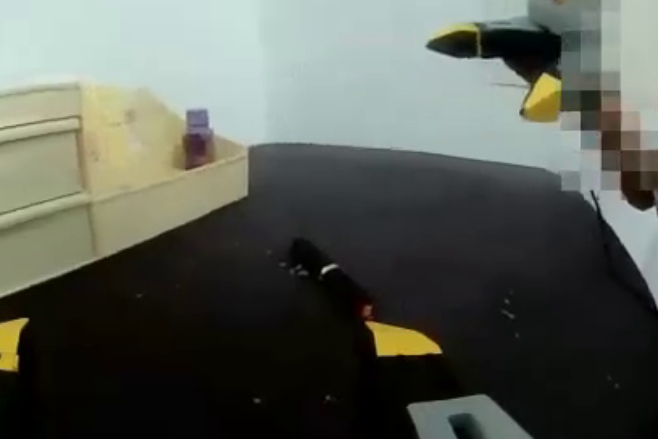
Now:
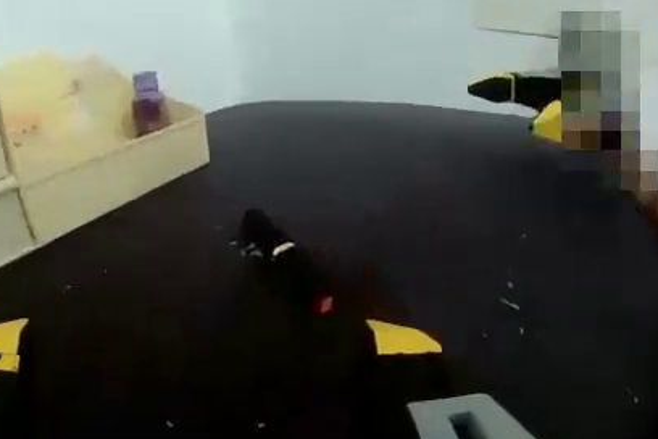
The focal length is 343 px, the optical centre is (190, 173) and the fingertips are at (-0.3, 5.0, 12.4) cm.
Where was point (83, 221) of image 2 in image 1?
[137, 241]
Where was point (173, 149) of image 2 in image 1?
[219, 182]
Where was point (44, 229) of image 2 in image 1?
[105, 244]
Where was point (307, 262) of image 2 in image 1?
[347, 279]
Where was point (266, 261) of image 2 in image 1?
[312, 279]
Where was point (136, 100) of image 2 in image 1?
[187, 134]
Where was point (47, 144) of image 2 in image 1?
[108, 166]
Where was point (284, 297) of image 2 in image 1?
[310, 308]
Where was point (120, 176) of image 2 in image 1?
[174, 203]
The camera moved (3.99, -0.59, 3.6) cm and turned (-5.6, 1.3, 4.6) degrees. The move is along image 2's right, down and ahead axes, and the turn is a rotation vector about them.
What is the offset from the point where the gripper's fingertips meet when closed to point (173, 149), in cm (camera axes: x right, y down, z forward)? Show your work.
Match in image 1: (219, 182)
Lens distortion: small
With the camera's turn undone = (219, 182) rotated by (5.6, -1.3, -4.6) degrees = (211, 146)
Disparity in x = 211 - 173 = 38 px
Pixels from centre = 211 - 190 = 21 px
Depth = (focal length * move right - pixels from centre * move ahead) / disparity = (343 * 3.99 - 21 * 3.6) / 38 = (1368.57 - 75.6) / 38 = 1292.97 / 38 = 34.0 cm
Right of the camera = (x - centre x) * depth / focal length = (173 - 190) * 34.0 / 343 = -1.7 cm
Down from the camera = (y - centre y) * depth / focal length = (149 - 173) * 34.0 / 343 = -2.4 cm
From the fingertips = (right, down, depth) - fingertips = (-1.7, -2.4, 34.0) - (-0.3, 5.0, 12.4) = (-1.4, -7.4, 21.6) cm
Would closing now pinch that exact spot? no
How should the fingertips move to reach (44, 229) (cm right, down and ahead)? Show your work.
Match in image 1: (105, 244)
Lens distortion: too large to triangulate
Depth by eye ~ 24.9 cm
Right of the camera ~ -11.4 cm
Down from the camera ~ 4.4 cm
From the fingertips = (right, down, depth) - fingertips = (-11.4, 4.4, 24.9) - (-0.3, 5.0, 12.4) = (-11.1, -0.6, 12.5) cm
Would closing now pinch that exact spot? no
